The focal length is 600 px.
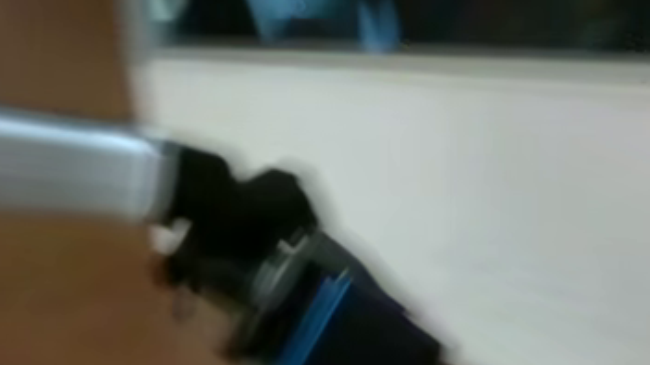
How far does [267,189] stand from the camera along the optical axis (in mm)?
480

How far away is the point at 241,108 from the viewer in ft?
3.01

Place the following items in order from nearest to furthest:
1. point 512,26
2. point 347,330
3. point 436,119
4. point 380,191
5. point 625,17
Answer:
point 347,330
point 625,17
point 512,26
point 436,119
point 380,191

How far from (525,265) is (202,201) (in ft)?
1.26

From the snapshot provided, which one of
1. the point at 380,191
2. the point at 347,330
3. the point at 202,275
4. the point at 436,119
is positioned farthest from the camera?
the point at 380,191

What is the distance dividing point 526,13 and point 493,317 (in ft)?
1.11

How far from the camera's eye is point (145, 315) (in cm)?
90.5

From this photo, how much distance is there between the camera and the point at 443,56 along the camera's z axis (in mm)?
675

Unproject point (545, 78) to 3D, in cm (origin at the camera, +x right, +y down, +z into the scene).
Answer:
(21.6, -10.1, 58.9)

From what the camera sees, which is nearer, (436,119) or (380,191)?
(436,119)

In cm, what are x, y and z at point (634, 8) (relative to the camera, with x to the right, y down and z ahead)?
(28.2, -15.8, 54.9)

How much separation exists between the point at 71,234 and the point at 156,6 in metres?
0.40

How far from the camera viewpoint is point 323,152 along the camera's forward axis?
820 millimetres

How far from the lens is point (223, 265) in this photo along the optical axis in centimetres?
45.2

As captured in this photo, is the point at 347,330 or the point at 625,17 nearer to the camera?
the point at 347,330

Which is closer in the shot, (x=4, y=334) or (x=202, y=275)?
(x=202, y=275)

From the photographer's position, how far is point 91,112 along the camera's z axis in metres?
1.03

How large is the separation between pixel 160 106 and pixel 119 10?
169 mm

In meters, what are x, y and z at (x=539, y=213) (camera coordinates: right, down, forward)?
(0.225, 0.033, 0.622)

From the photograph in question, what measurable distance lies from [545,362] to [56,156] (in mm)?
551

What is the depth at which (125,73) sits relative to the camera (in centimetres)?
105.8

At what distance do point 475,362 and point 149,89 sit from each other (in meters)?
0.72

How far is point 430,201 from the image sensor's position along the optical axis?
2.355 feet
